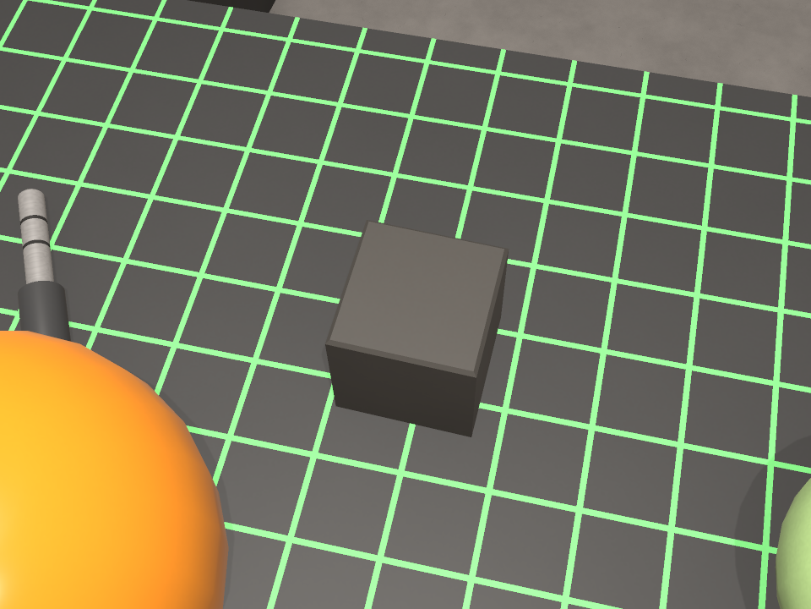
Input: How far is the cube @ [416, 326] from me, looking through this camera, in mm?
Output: about 224 millimeters
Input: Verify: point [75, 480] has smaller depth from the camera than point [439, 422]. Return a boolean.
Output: true
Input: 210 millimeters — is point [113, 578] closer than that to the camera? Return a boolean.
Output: true
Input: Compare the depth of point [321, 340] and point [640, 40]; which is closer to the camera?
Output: point [321, 340]
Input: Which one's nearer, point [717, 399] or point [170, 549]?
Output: point [170, 549]
